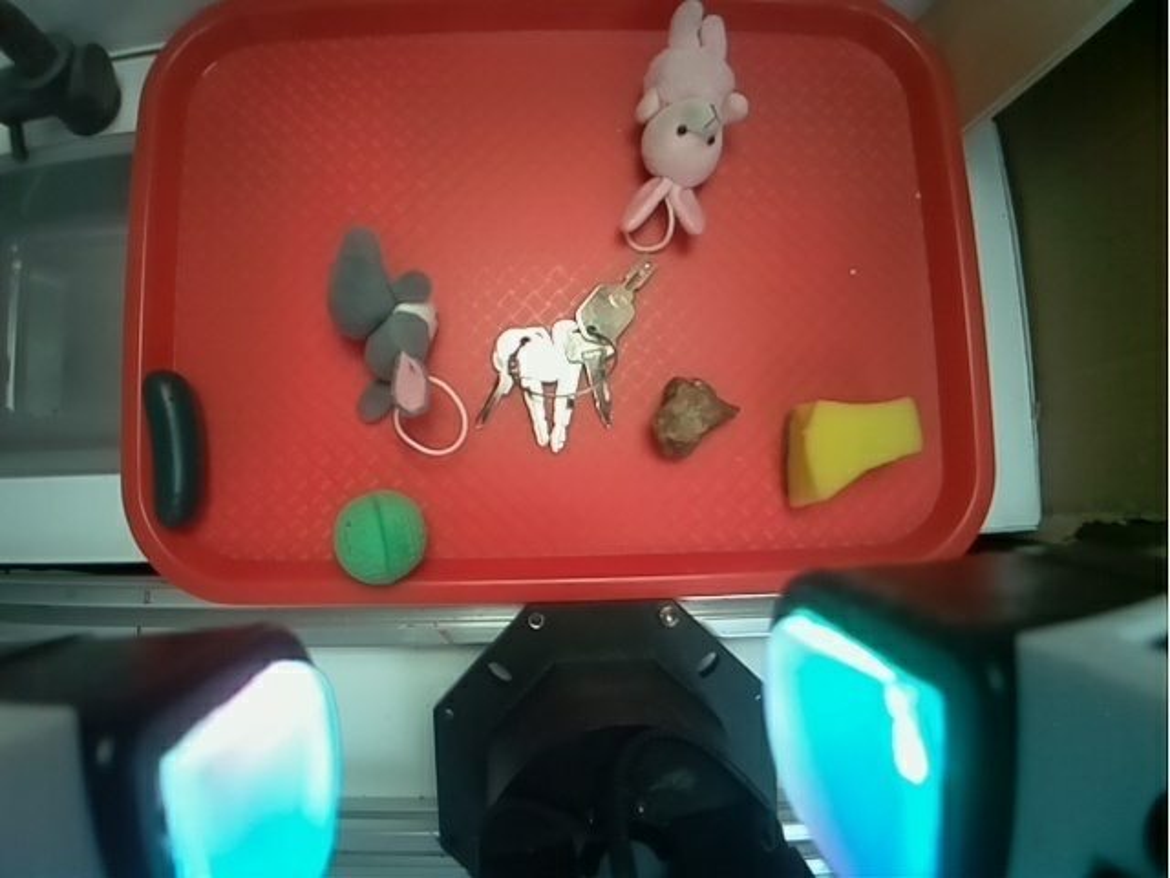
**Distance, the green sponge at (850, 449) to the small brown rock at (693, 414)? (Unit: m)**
0.071 m

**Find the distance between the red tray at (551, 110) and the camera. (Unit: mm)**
298 mm

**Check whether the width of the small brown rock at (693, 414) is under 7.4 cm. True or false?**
true

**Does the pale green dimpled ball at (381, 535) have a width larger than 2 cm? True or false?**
true

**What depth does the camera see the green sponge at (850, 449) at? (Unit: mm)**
258 mm

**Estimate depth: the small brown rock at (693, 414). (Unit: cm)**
25.8 cm

